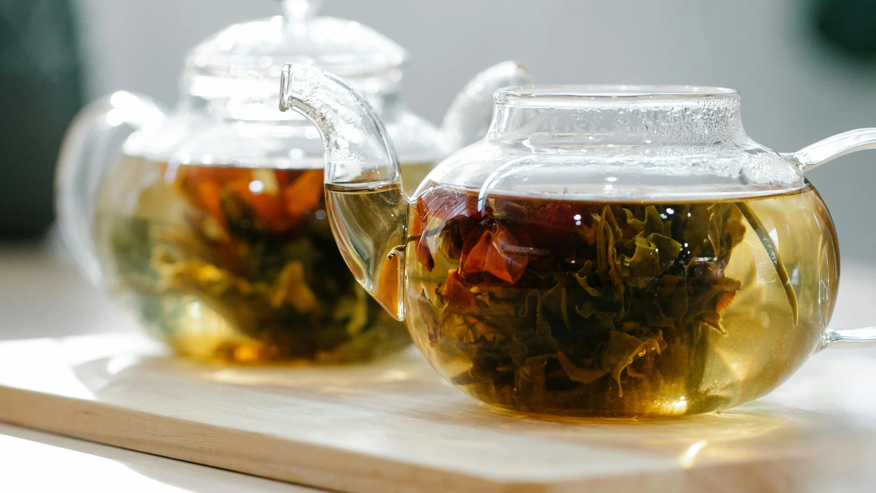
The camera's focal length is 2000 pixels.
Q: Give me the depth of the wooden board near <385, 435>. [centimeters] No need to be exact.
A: 57
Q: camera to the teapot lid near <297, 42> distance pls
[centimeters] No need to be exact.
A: 70
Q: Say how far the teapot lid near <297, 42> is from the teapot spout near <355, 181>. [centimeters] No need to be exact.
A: 11
